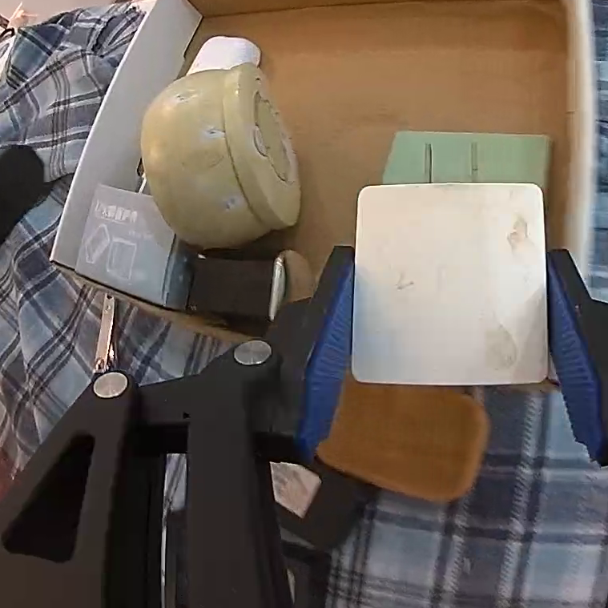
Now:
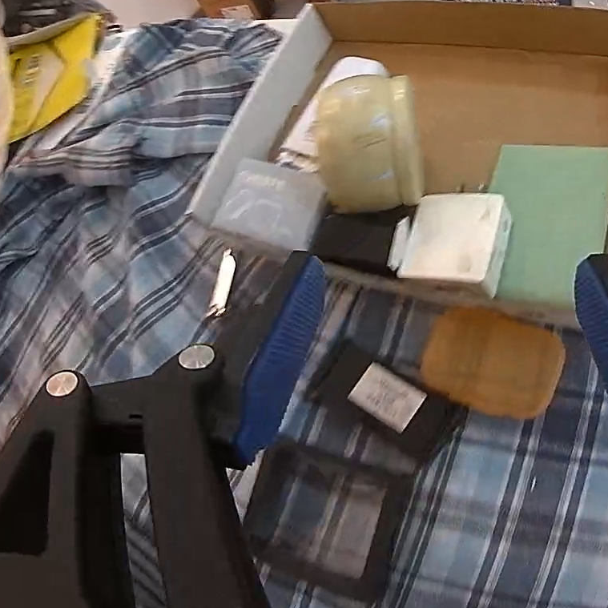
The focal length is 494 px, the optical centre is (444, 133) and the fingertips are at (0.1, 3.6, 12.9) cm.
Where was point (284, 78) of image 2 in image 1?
[140, 77]
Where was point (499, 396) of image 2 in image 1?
[414, 465]
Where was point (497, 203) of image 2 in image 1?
[394, 216]
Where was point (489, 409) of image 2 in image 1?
[404, 488]
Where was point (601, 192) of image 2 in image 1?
[529, 190]
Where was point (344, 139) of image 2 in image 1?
[171, 164]
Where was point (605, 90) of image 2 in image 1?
[528, 43]
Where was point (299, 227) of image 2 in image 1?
[155, 271]
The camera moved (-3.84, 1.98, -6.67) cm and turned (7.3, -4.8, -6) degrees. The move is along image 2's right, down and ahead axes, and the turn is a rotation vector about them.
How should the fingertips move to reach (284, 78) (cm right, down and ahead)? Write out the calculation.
Same point in image 1: (140, 77)
Lens distortion: too large to triangulate
Depth by eye ≈ 32.9 cm
Right of the camera ≈ -11.1 cm
Down from the camera ≈ -3.8 cm
Offset = (right, down, depth) − fingertips = (-11.1, -3.8, 32.9) − (0.1, 3.6, 12.9) = (-11.2, -7.4, 20.0) cm
If I closed now, would that point be between the fingertips? no
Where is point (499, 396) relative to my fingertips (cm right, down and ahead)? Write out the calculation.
Same point in image 1: (414, 465)
Lens distortion: too large to triangulate
Depth by eye ≈ 19.3 cm
Right of the camera ≈ 2.4 cm
Down from the camera ≈ 11.5 cm
Offset = (right, down, depth) − fingertips = (2.4, 11.5, 19.3) − (0.1, 3.6, 12.9) = (2.3, 7.9, 6.4) cm
If I closed now, would that point be between the fingertips? no
